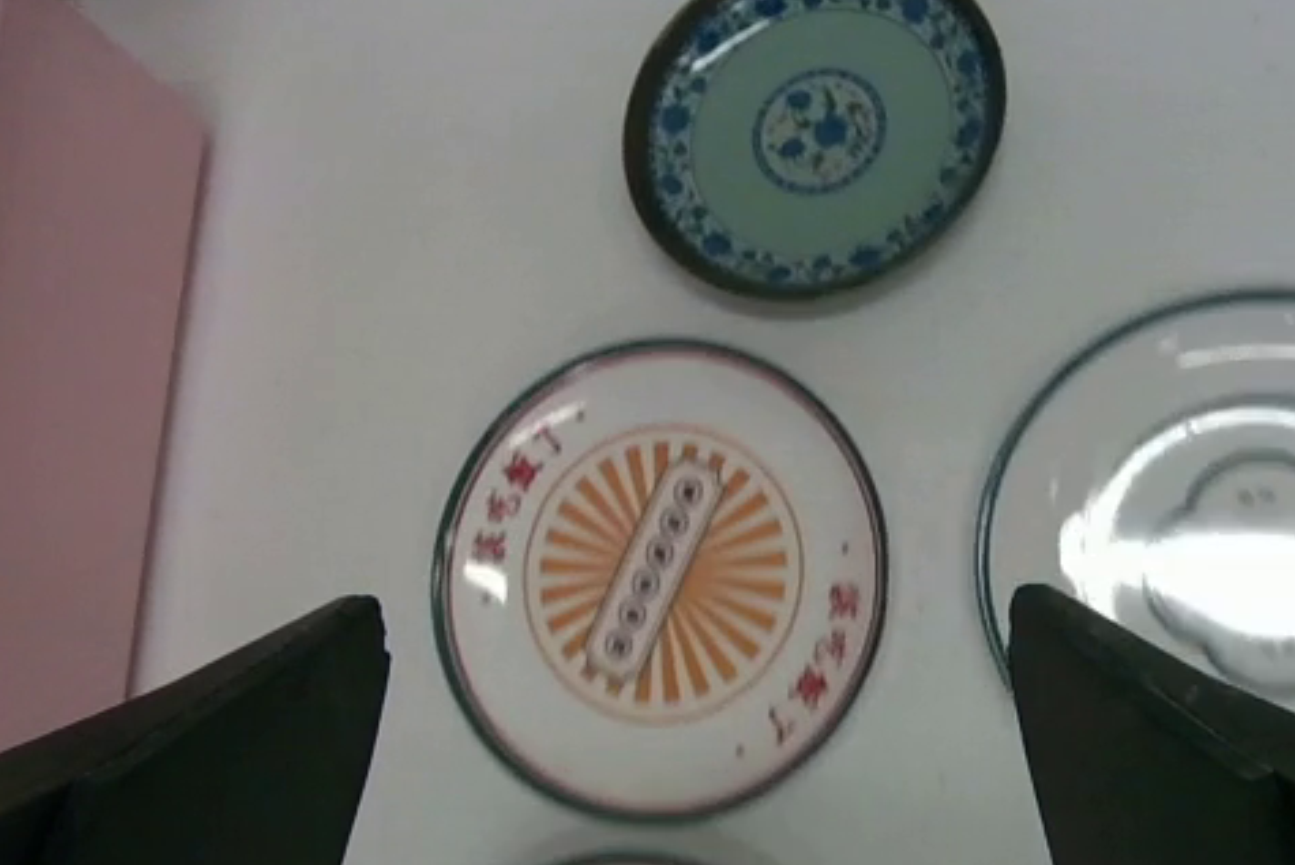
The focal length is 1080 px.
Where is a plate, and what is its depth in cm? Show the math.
Position in the image: (816, 113)
Edge pixels: (628, 120), (1001, 120)
Size in pixels = 1001 − 628 = 373 px
Actual size ≈ 15.0 cm
Depth = focal length × actual size ÷ size in pixels = 1080 × 15.0 ÷ 373 = 43.4 cm
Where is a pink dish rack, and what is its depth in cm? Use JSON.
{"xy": [28, 167], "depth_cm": 42.8}
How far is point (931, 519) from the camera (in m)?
0.385
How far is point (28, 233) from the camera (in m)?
0.431
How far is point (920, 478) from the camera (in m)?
0.390
